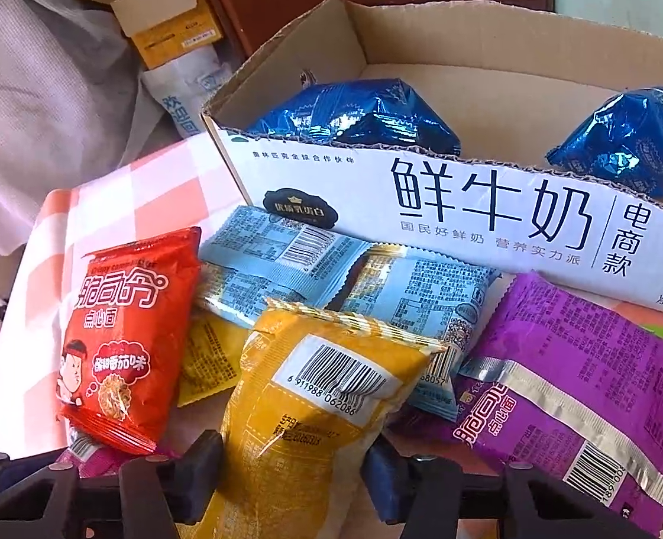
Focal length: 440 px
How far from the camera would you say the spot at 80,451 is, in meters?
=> approx. 0.157 m
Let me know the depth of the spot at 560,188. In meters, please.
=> approx. 0.146 m
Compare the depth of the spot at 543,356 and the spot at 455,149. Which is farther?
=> the spot at 455,149
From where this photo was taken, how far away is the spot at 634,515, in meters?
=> approx. 0.105 m
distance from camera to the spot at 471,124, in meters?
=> approx. 0.267 m
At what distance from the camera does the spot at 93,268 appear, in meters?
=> approx. 0.196 m
